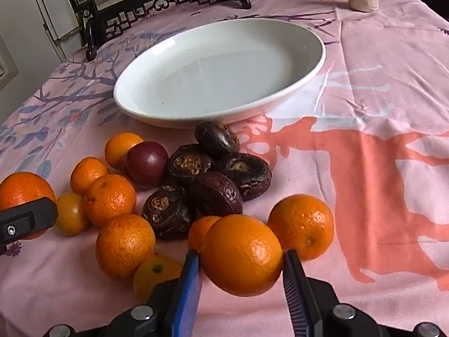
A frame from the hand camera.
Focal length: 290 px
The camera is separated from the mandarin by 0.11 m.
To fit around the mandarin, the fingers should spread 0.03 m.
